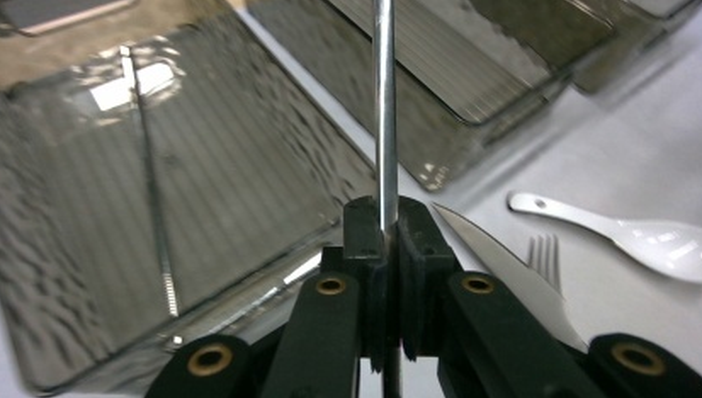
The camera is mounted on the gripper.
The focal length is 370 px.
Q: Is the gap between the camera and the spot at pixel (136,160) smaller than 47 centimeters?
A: yes
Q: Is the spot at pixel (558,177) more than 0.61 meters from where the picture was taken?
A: no
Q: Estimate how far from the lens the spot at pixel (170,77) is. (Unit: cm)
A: 29.3 centimeters
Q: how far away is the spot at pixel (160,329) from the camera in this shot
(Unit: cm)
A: 20.1 centimeters
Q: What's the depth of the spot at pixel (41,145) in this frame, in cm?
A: 25.5 centimeters
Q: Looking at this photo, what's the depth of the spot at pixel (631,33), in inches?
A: 10.8 inches
